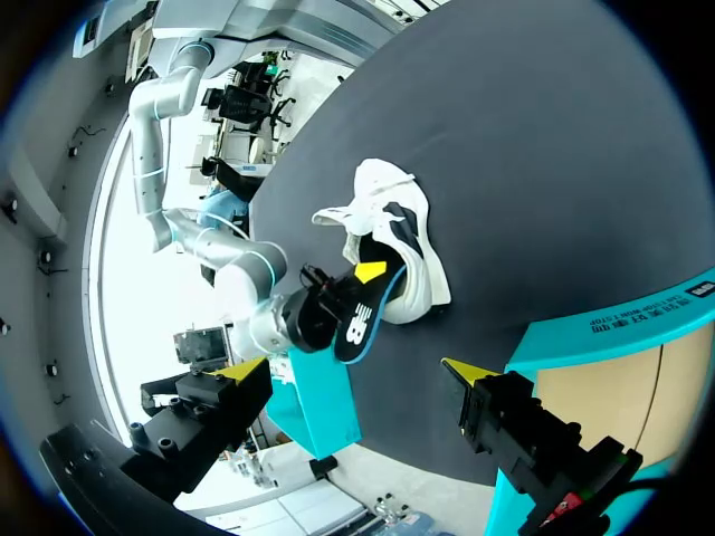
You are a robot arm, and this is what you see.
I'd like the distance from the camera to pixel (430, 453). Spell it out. thirty-six centimetres
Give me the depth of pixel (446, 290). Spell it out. thirty-three centimetres
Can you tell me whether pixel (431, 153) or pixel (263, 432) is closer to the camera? pixel (431, 153)
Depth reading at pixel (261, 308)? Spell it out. forty centimetres
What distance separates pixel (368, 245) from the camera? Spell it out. thirty-four centimetres
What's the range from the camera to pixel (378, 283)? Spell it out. thirty-one centimetres
